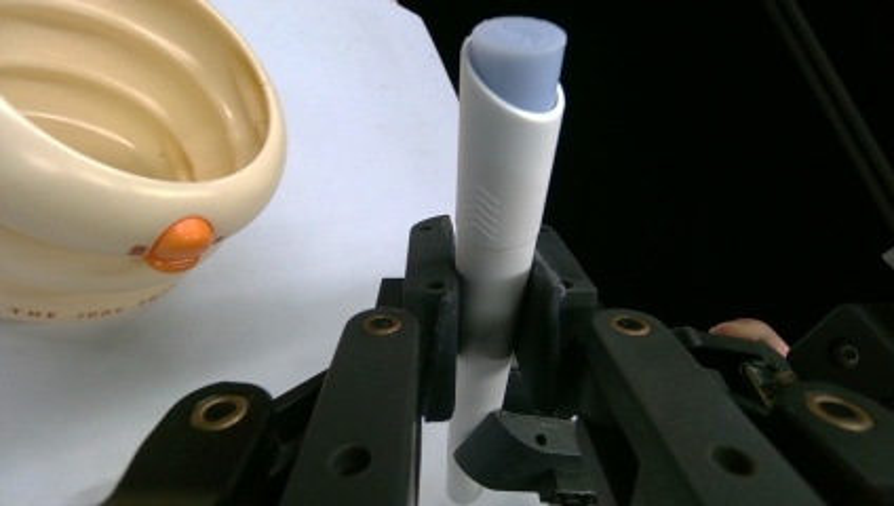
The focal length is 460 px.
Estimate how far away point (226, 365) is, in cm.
21.4
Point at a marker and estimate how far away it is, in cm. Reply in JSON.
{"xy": [513, 47], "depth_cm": 6.5}
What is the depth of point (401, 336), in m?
0.072
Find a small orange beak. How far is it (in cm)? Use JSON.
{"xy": [184, 241], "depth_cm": 12.9}
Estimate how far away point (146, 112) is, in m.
0.194
